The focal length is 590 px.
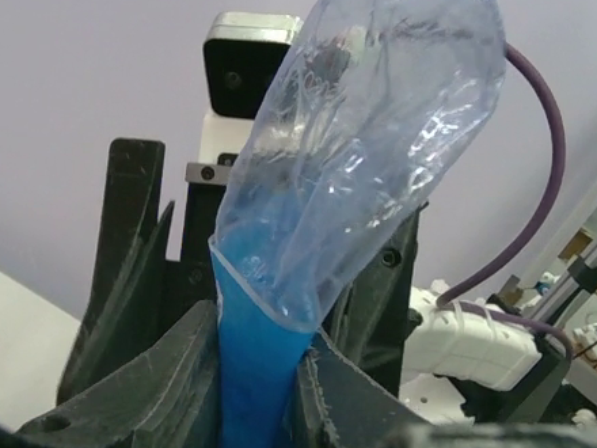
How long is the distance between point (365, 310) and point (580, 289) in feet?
1.852

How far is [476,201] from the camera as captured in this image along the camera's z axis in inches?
30.77

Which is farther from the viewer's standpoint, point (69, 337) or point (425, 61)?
point (69, 337)

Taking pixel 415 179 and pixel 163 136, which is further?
pixel 163 136

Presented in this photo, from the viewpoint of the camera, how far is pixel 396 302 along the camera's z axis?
0.230 meters

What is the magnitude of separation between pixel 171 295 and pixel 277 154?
0.524ft

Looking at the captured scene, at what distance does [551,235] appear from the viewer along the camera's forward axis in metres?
0.796

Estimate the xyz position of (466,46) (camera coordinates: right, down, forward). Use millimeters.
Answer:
(28, -30, 101)

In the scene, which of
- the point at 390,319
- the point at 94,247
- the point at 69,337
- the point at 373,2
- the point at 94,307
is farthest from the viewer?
the point at 94,247

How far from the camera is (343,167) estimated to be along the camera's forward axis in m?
0.105

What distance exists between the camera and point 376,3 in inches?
3.95

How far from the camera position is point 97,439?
6.5cm

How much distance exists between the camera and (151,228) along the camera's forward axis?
23.5 centimetres

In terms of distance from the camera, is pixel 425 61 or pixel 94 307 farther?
pixel 94 307

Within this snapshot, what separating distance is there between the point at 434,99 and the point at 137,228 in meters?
0.153

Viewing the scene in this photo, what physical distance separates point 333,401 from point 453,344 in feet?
1.248

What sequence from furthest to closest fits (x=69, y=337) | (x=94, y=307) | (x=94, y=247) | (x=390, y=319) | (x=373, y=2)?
(x=94, y=247), (x=69, y=337), (x=390, y=319), (x=94, y=307), (x=373, y=2)

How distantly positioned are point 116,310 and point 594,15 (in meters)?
0.719

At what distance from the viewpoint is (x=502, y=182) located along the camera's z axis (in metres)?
0.774

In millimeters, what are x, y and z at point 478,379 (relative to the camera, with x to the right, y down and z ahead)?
(149, 129, 488)

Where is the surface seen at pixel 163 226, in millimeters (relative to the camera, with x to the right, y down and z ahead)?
(-56, 1, 242)

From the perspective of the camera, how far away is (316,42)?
0.344ft

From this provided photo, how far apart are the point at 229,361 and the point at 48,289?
2.439 feet
